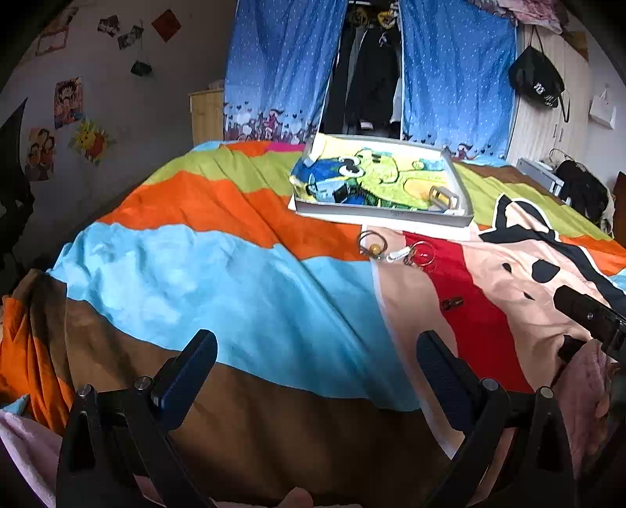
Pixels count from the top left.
Order the point at <216, 204> and the point at <370, 392> by distance to the camera: which is closest?
the point at <370, 392>

nearer the camera? the point at <282, 251> or the point at <434, 410>
the point at <434, 410>

Please tell me whether the point at <466, 175> or the point at <348, 288> is farther from the camera.
the point at <466, 175>

